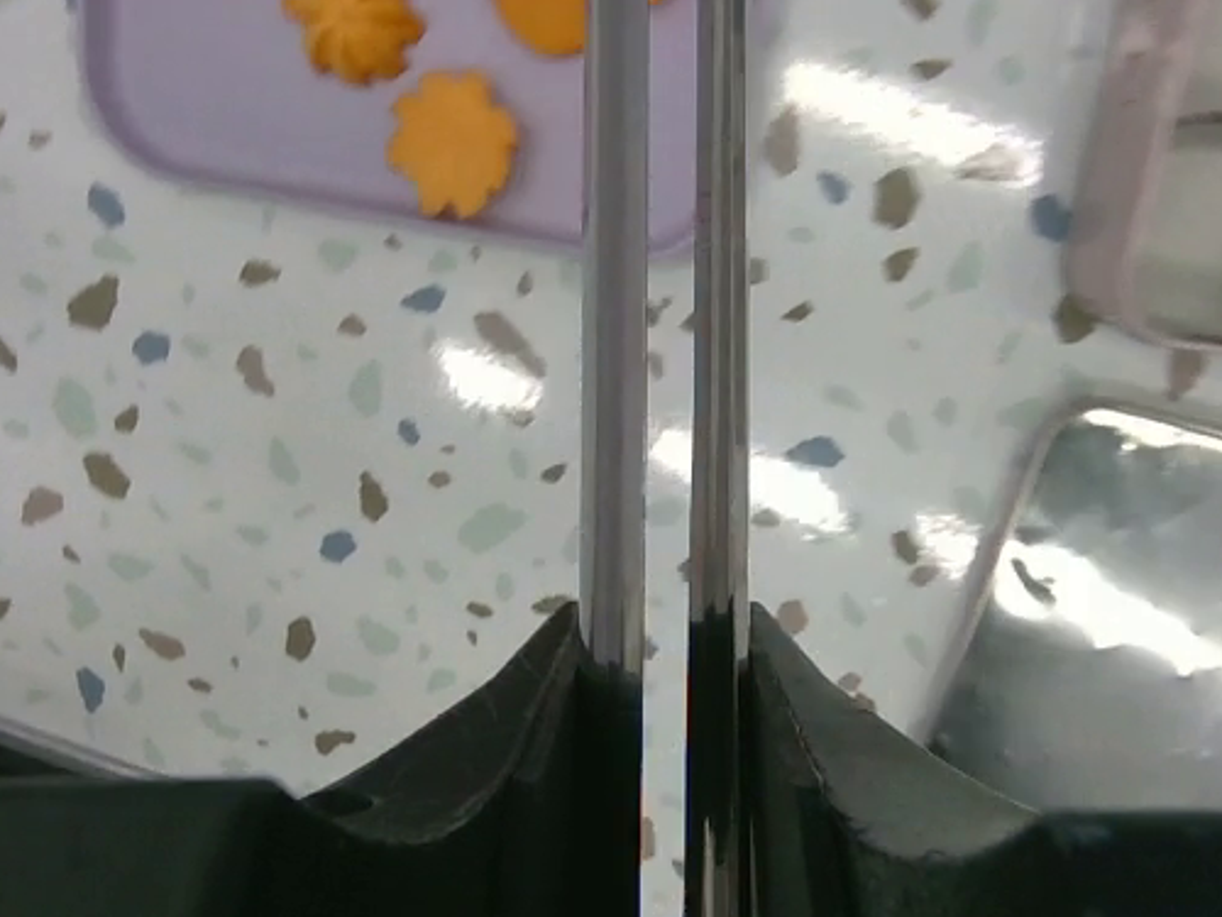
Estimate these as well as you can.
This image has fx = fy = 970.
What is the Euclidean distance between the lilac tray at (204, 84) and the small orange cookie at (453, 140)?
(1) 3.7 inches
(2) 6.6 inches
1
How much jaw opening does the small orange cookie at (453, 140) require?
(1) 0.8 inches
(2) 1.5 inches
2
